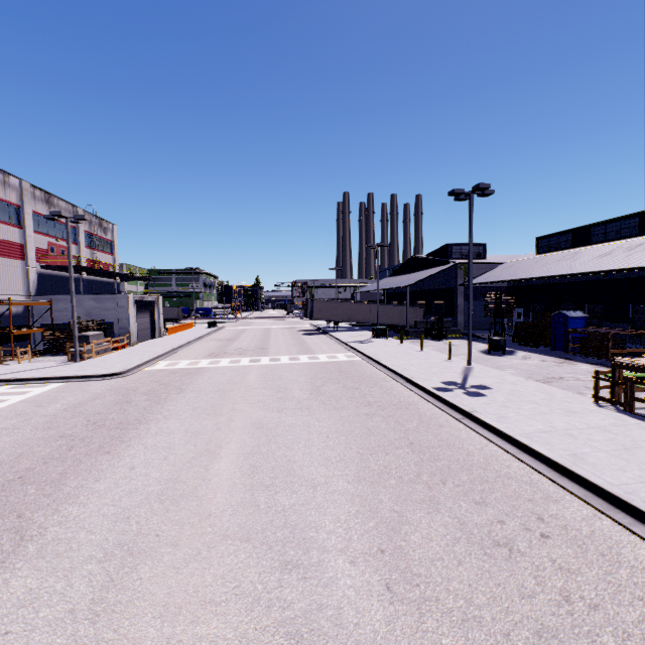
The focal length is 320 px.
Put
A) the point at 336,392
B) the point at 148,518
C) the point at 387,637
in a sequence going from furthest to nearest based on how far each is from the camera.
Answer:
the point at 336,392, the point at 148,518, the point at 387,637

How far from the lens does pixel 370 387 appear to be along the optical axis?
1537cm

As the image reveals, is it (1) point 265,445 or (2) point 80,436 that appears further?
(2) point 80,436

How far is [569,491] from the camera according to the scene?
678 centimetres

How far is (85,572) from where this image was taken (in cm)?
499

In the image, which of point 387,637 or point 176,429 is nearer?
point 387,637

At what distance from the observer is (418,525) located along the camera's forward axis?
5.90 metres

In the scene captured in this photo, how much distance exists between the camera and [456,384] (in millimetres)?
14609

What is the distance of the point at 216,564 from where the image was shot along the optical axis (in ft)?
16.7

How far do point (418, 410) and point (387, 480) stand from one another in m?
5.08

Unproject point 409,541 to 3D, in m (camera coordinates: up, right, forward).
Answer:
(-3.74, 1.49, 5.51)

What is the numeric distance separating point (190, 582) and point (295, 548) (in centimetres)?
163

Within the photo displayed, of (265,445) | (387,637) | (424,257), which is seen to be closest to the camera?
(387,637)

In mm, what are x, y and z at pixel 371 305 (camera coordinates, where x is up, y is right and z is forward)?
(2220, 6527, 43062)

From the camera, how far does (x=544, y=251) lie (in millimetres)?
35406

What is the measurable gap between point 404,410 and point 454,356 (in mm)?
12341

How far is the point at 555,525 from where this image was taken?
5.83 m

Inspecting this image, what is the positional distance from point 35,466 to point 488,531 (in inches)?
422

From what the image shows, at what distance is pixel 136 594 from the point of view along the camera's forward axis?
4.61 meters

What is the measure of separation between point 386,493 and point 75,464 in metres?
8.00

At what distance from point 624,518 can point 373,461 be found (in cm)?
484

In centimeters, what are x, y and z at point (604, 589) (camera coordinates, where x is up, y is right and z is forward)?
(-376, 397, 455)

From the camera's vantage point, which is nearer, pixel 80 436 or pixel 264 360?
pixel 80 436
